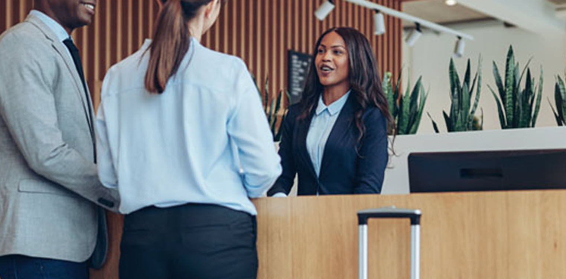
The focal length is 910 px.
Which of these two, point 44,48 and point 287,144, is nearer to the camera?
point 44,48

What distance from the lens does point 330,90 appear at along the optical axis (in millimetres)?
2894

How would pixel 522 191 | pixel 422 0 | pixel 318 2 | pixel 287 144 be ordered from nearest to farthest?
pixel 522 191
pixel 287 144
pixel 318 2
pixel 422 0

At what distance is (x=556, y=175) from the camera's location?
79.7 inches

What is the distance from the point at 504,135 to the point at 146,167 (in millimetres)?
2246

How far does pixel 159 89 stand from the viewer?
192cm

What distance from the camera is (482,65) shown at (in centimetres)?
1306

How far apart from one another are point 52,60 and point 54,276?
0.49 meters

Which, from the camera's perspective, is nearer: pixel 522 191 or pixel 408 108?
pixel 522 191

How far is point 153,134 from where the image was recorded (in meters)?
1.95

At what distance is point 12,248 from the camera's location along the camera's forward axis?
2053 millimetres

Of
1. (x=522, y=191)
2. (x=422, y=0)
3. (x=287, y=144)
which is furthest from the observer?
(x=422, y=0)

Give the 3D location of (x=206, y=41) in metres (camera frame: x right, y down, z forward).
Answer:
(-0.59, -0.76, 7.20)

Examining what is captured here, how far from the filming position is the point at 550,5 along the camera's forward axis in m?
11.7

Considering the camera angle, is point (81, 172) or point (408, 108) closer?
point (81, 172)

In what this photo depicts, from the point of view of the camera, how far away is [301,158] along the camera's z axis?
2.83m

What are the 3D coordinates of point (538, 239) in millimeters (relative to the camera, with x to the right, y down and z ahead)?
(534, 209, 1854)

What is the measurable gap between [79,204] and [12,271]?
0.70 feet

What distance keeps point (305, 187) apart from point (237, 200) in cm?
89

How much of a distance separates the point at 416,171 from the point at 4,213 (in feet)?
3.09

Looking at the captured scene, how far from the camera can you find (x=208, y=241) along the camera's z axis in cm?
189

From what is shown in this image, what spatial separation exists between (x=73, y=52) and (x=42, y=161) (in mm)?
343

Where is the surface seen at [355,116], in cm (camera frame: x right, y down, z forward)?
(22, -7, 275)
